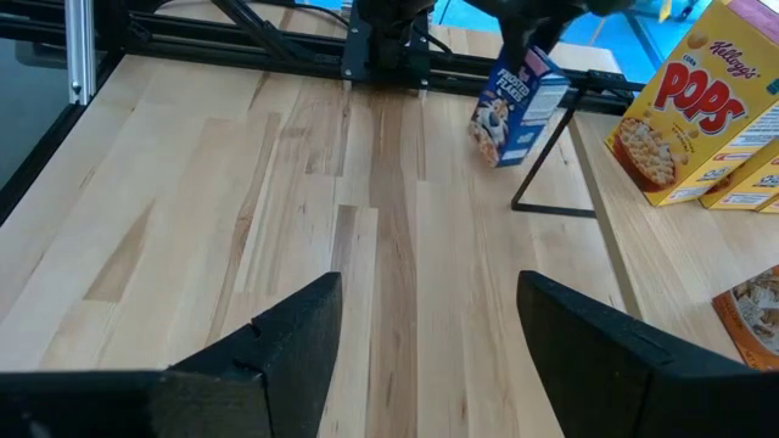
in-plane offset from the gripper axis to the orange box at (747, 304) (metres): right by 0.198, then down by 0.074
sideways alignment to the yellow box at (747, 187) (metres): right by 0.242
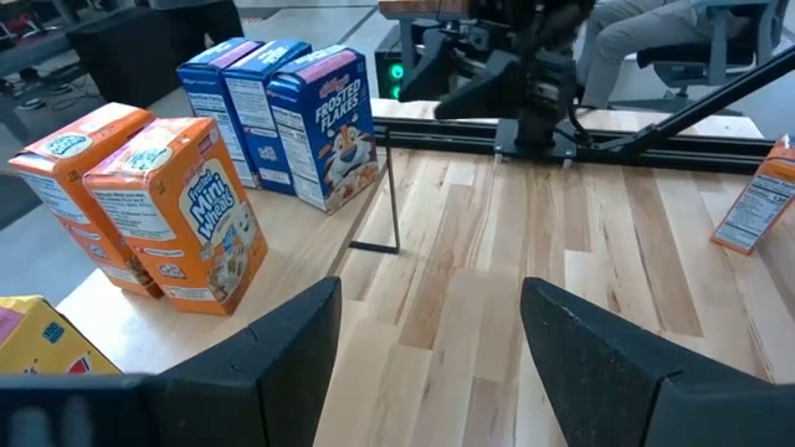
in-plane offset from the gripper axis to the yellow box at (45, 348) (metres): left by 0.147, then down by 0.041
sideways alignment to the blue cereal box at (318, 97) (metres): left by 0.073
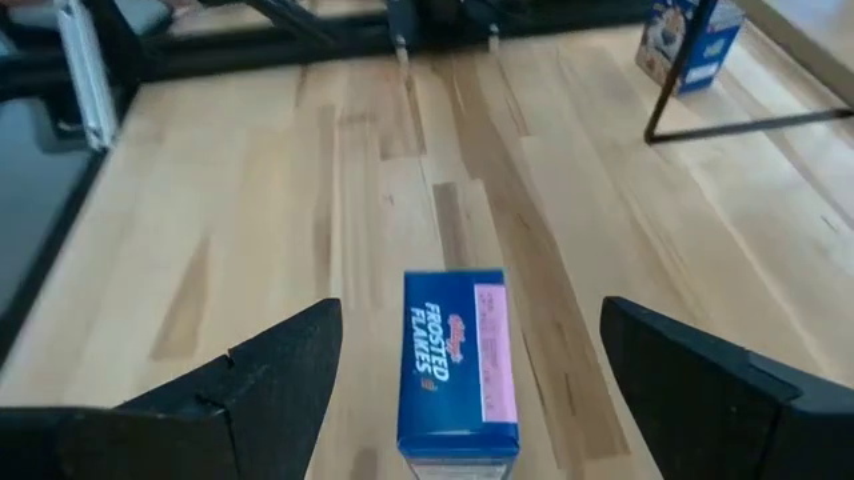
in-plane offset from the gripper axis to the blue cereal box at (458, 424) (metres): left by 0.003, then down by 0.054
